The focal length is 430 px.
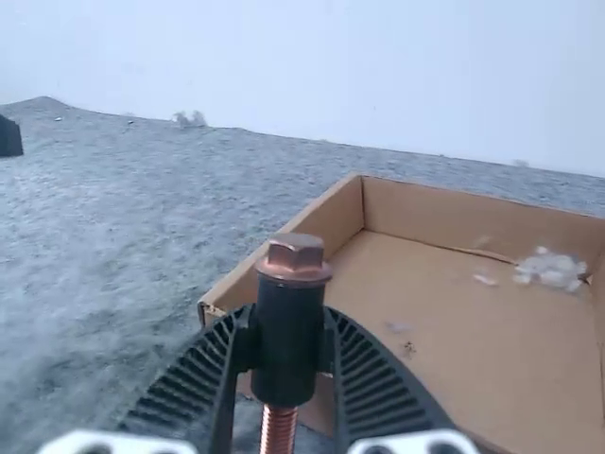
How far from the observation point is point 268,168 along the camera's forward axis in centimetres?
39.6

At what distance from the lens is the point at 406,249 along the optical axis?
0.265 meters

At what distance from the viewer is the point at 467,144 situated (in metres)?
0.404

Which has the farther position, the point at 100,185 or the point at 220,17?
the point at 220,17

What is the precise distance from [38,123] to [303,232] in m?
0.494

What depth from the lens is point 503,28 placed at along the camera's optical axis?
349 millimetres

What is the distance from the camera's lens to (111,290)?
240mm

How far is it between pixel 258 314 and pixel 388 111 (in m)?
0.349

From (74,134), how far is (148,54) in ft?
0.424

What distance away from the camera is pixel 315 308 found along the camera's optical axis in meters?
0.109

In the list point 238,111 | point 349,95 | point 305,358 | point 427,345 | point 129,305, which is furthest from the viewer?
point 238,111

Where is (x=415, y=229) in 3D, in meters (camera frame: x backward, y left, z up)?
(-0.268, -0.065, -0.001)

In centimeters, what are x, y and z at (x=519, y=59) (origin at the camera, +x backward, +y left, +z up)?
(-35.5, -17.2, 14.0)

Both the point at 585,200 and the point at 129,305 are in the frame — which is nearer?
the point at 129,305

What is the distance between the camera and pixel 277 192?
0.351 m

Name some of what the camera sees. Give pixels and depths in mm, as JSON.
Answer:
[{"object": "black sleeve", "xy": [286, 340], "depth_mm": 108}, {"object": "bolt", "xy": [294, 257], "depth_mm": 105}]

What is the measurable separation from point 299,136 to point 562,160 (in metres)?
0.258

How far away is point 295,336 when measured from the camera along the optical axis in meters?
0.108
